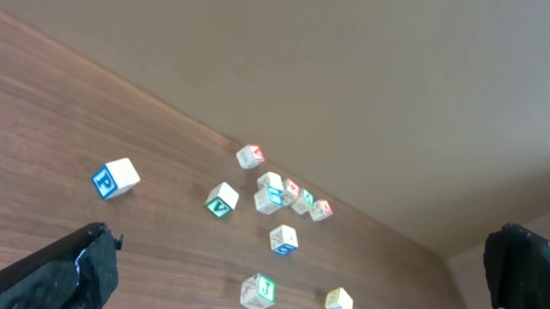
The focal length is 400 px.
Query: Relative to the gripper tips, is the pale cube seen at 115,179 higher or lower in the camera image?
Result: higher
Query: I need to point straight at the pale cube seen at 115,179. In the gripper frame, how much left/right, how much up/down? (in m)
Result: 0.199 m to the left and 0.175 m down
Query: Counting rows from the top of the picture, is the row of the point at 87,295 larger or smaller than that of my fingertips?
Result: larger
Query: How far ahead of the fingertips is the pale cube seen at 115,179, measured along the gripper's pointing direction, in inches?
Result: 10.1 in
